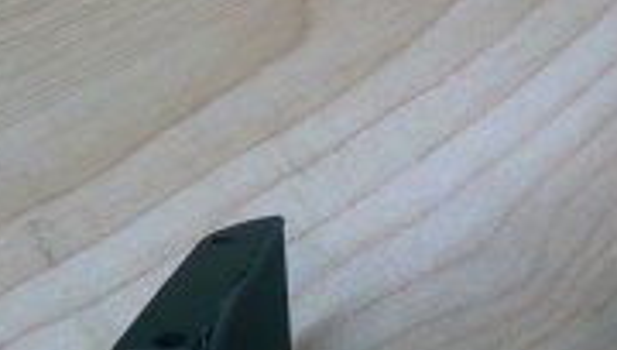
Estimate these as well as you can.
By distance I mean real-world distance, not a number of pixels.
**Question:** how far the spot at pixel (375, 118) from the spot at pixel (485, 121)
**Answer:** Looks like 1.9 cm.

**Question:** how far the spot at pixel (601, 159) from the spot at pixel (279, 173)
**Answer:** Looks like 5.5 cm.

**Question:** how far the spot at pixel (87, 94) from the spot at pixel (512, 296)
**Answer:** Looks like 8.4 cm.

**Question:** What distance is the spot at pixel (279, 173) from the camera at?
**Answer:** Its depth is about 12.8 cm.

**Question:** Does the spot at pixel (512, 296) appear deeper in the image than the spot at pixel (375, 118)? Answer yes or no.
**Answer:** no

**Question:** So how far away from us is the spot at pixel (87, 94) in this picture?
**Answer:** Looks like 14.3 cm.

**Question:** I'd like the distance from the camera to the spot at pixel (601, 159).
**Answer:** It's roughly 12.2 cm from the lens.

